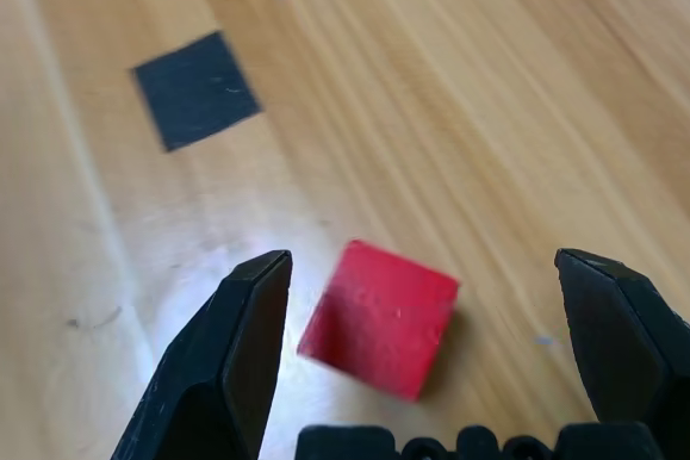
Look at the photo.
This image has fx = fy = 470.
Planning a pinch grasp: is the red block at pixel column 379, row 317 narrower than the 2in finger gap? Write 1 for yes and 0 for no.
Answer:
1
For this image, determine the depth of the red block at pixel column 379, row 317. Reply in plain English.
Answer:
It's 5.6in away.
